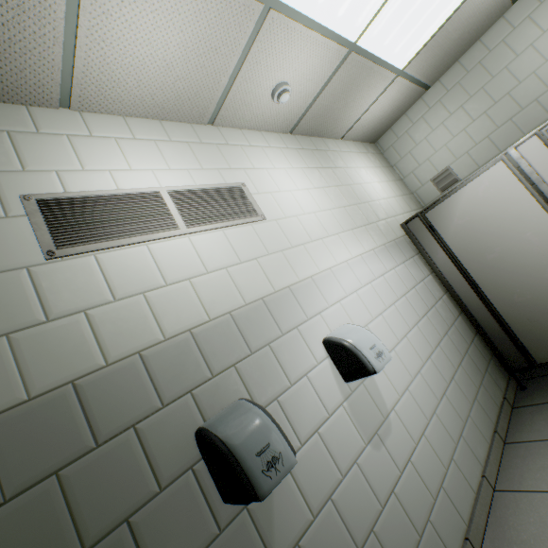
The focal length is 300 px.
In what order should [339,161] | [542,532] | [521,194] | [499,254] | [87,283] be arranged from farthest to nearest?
[339,161]
[499,254]
[521,194]
[542,532]
[87,283]

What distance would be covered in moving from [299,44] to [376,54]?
3.19 feet

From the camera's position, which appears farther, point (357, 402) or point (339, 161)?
point (339, 161)

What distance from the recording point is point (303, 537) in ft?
4.30

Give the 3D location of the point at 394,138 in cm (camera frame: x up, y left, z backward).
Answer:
(193, -171, -426)

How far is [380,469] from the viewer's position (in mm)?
1698

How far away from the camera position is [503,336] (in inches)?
117

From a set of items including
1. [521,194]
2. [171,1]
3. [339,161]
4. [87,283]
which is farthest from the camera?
[339,161]

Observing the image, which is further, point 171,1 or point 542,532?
point 542,532

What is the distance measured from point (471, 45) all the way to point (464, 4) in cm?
92

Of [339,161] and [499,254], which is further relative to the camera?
[339,161]

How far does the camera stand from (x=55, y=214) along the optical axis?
135cm

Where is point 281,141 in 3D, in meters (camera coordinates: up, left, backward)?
(1.29, -0.07, -2.89)

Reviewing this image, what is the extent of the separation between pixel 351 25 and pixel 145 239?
220 centimetres

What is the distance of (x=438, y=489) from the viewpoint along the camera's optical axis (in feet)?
6.12

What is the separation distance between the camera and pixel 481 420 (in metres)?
2.47

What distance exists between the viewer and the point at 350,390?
1.85 metres

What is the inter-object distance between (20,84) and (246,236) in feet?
4.53

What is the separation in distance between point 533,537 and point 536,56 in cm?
420

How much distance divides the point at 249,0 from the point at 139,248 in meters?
1.53

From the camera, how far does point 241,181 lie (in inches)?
88.4

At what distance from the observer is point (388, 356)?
185 centimetres

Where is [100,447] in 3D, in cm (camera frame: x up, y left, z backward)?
(-61, 61, -107)
